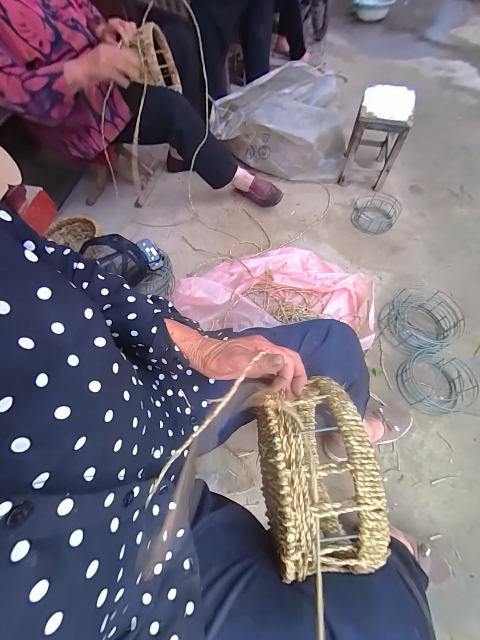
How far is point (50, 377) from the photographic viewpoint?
178 millimetres

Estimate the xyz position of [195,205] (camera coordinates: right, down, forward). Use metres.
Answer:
(-0.205, -0.524, 1.212)

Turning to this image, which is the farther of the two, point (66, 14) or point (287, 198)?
point (287, 198)

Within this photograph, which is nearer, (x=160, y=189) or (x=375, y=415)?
(x=375, y=415)

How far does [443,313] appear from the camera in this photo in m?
0.880

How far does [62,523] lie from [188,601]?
8.49 inches

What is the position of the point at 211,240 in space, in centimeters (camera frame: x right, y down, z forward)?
(-11.8, -33.3, 110.7)

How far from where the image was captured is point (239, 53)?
1.833 m

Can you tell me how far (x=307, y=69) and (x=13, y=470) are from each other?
1.771m

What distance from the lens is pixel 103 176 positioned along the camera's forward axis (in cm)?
122.5

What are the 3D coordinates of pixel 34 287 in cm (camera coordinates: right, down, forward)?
(-14.0, -2.2, 18.0)

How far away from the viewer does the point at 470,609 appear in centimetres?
57.2

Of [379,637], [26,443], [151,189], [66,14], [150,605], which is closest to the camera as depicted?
[26,443]

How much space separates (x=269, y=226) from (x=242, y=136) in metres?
0.444

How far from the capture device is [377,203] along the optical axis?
3.788ft

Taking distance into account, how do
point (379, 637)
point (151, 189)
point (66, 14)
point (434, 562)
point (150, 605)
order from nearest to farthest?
point (379, 637) → point (150, 605) → point (434, 562) → point (66, 14) → point (151, 189)

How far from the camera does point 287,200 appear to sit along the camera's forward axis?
1252mm

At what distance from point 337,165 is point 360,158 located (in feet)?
0.618

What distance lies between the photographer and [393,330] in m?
0.901

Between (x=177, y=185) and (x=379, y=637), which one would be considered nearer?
(x=379, y=637)

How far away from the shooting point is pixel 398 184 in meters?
1.245

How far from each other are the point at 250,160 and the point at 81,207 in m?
0.871

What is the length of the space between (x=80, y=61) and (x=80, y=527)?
3.679 feet
